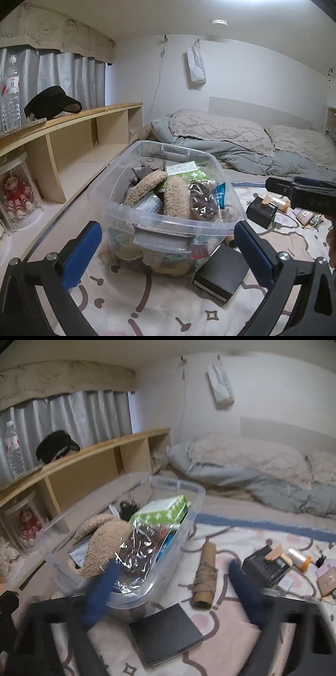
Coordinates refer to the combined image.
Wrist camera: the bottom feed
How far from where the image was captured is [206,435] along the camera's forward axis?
0.937 metres

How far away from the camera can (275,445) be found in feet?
2.317

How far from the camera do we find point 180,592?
35.7cm

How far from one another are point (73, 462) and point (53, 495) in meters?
0.152

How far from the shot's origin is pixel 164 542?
0.903ft

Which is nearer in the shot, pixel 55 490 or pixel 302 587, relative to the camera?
pixel 302 587

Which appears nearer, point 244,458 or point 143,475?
point 143,475

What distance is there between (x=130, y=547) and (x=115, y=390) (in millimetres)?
1212

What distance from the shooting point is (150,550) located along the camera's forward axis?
0.862 ft

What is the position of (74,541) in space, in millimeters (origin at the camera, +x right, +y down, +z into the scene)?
(-184, 62, 271)

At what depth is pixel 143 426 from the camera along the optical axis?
128.6cm

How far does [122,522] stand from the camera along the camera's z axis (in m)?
0.290

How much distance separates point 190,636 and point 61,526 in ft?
1.124

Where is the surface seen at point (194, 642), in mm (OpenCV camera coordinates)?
(44, 232, 203)

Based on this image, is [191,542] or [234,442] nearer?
[191,542]

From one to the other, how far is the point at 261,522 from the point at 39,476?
823mm

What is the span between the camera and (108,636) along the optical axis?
24.5cm
